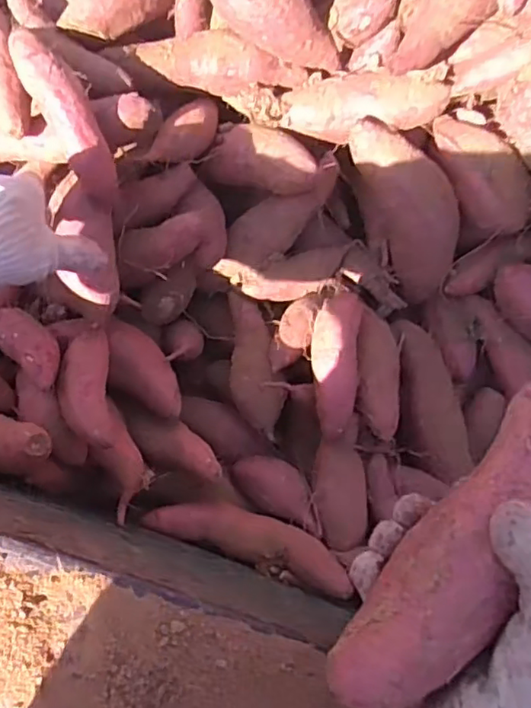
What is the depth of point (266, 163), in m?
0.51
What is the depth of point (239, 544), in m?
0.49
